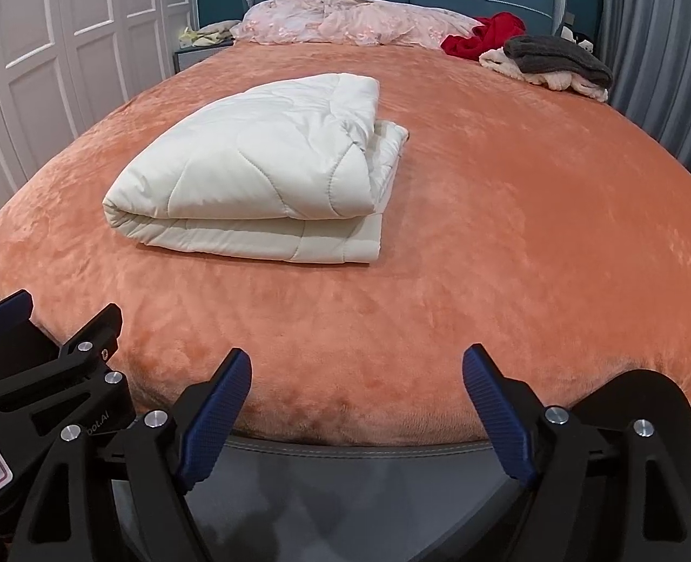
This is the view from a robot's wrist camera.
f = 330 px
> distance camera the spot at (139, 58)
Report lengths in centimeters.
Approx. 123.8 centimeters.
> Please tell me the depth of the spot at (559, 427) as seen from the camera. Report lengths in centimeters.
Approx. 6.9 centimeters.
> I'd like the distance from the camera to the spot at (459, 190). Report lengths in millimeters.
Approx. 372 millimeters.
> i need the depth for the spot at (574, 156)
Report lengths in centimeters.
Approx. 48.2 centimeters.
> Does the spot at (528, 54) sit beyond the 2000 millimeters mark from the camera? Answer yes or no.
No.
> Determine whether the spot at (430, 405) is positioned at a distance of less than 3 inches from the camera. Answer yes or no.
No.
